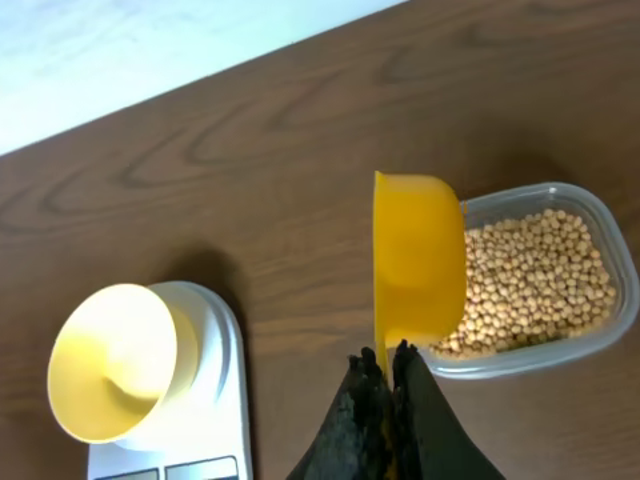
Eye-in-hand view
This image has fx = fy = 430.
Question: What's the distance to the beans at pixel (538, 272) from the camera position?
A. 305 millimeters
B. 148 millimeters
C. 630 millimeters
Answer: A

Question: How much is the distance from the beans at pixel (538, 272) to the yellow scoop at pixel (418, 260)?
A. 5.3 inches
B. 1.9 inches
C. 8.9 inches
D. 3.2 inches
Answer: C

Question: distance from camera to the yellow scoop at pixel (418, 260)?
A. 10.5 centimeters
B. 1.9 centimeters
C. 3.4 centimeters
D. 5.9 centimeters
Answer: A

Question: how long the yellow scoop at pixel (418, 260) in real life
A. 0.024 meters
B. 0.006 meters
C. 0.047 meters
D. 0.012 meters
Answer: C

